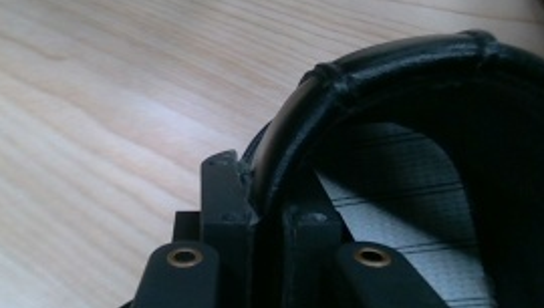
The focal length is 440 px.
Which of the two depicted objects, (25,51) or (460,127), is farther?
(25,51)

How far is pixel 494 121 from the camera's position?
101 millimetres

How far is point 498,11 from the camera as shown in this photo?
176 mm

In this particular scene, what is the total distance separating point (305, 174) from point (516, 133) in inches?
1.79

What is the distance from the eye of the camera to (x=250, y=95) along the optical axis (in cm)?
17.6

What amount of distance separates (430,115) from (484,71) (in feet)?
0.181

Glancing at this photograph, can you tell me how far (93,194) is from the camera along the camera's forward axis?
172 millimetres

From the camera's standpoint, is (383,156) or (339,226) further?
(383,156)

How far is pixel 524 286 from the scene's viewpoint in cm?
13.0

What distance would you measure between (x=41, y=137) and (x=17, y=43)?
0.050m

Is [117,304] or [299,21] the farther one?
[299,21]

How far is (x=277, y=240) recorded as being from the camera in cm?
8.1

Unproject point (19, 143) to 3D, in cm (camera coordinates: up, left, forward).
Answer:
(0.5, 11.1, 18.0)

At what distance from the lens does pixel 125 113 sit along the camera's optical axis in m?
0.179

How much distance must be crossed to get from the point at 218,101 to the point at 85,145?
5.9 cm

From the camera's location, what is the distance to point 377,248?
0.251 ft

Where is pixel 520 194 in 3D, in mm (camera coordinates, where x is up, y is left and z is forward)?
(-10, -63, 120)

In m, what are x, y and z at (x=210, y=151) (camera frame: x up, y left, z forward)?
(0.001, 0.025, 0.172)

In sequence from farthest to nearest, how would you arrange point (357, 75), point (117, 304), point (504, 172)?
point (117, 304) > point (504, 172) > point (357, 75)

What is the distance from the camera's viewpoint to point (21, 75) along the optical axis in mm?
187

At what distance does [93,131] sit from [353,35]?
113 millimetres

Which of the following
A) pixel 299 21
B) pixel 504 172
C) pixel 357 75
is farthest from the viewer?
pixel 299 21
